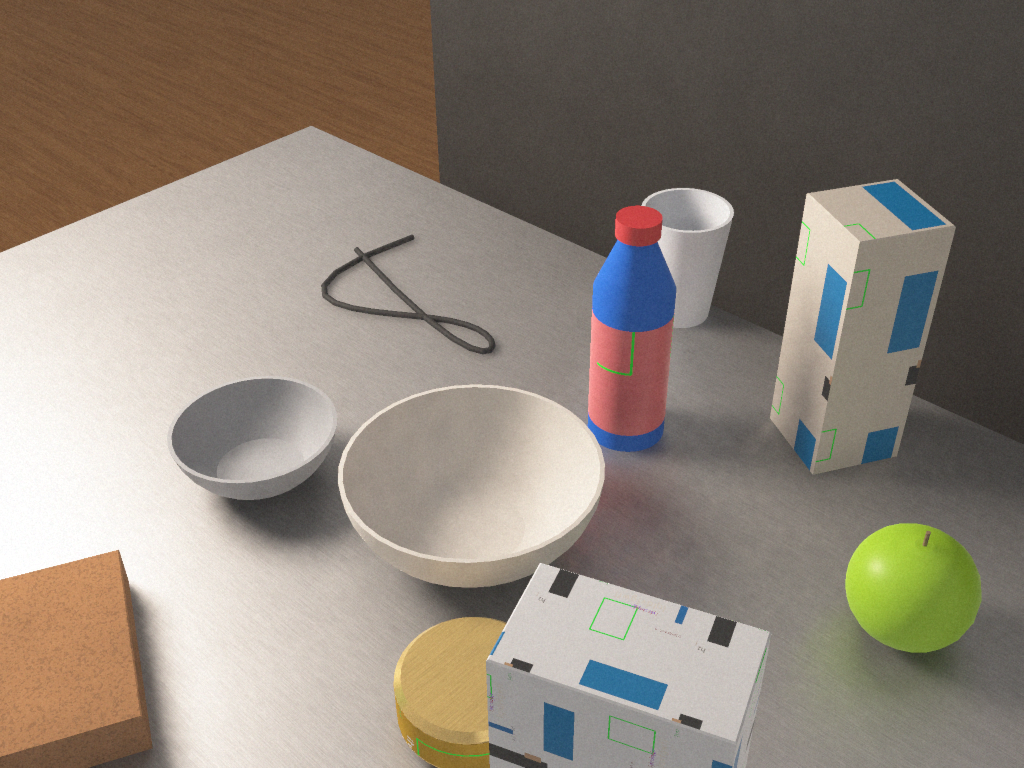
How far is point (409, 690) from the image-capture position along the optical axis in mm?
611

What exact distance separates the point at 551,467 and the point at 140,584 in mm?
276

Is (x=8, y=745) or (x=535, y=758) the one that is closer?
(x=535, y=758)

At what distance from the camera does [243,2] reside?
4076 mm

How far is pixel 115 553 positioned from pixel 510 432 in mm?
268

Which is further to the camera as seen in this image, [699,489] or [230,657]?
[699,489]

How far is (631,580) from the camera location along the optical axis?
0.719 metres

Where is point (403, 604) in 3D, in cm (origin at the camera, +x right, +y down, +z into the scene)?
(-6.7, 13.6, 70.5)

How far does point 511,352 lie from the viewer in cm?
91.6

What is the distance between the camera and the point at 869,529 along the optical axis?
753 millimetres

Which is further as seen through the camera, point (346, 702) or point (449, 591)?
point (449, 591)

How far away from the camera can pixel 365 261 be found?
3.356 feet

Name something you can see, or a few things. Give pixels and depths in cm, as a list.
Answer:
- bottle (631,336): 75.6 cm
- box (858,322): 72.1 cm

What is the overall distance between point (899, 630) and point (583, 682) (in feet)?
0.876

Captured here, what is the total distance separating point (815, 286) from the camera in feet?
2.438

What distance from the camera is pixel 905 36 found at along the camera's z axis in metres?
0.951

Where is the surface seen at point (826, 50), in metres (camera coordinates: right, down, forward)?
(0.278, -0.295, 1.007)

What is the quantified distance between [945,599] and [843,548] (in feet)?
0.371
